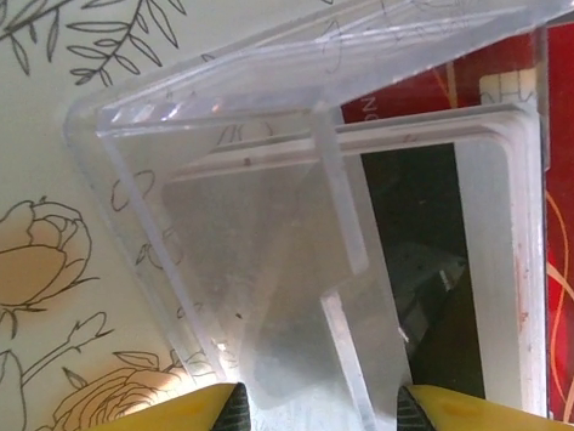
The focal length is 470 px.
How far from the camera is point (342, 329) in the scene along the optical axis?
3.28 inches

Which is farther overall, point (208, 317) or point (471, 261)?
point (208, 317)

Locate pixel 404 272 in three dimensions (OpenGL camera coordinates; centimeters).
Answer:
(1.9, -0.9, -7.7)

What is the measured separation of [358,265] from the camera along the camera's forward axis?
3.01 inches

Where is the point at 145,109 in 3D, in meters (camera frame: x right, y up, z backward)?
(-0.024, 0.018, -0.084)

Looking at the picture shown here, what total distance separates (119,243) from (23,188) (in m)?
0.018

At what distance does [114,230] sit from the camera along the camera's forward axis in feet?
0.286

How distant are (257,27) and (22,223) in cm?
5.5

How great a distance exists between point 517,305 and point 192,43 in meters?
0.072

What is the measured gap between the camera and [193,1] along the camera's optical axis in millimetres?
86

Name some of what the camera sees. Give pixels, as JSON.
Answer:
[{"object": "clear rigid plastic case", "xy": [240, 243]}]

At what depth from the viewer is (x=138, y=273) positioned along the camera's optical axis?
91 mm

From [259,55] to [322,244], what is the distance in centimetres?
4.0

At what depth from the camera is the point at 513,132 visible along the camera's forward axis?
6.2cm

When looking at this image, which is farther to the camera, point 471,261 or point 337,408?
point 337,408

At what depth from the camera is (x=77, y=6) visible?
0.076 m

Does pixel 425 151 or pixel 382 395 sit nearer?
pixel 425 151

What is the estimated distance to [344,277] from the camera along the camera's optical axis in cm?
7.8
